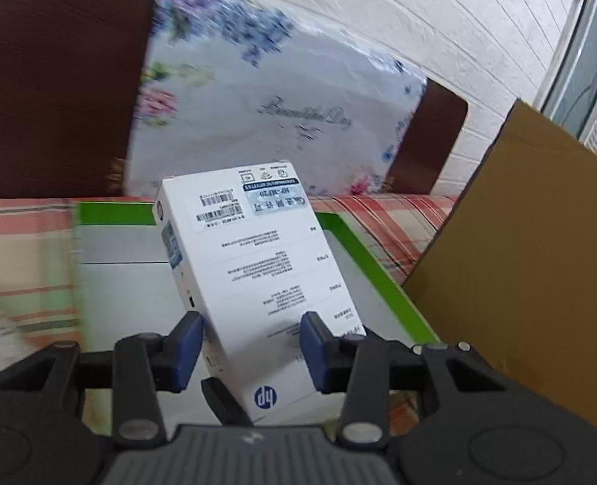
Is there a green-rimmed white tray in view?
yep
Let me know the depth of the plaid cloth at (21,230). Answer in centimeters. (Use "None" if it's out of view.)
approximately 29.3 cm
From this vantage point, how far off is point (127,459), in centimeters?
approximately 4.9 cm
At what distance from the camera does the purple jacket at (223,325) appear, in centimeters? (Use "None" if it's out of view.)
None
